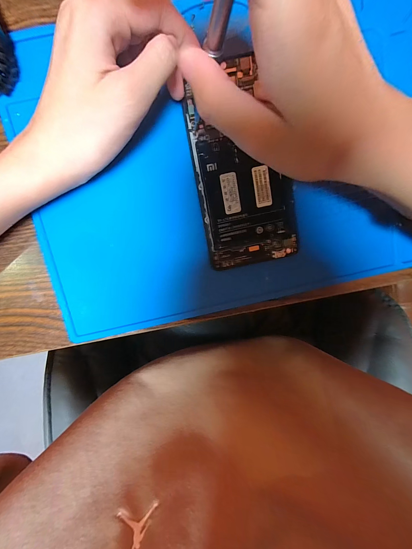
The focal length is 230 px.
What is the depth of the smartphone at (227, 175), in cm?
17.9
